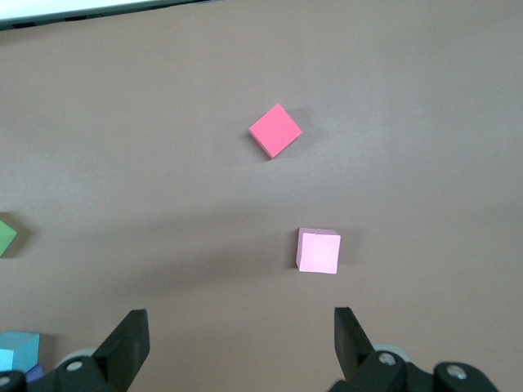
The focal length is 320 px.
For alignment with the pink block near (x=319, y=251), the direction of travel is right.
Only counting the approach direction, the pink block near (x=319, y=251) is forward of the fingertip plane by 33.1cm.
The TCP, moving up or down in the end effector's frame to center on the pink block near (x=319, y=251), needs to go 6.4cm down.
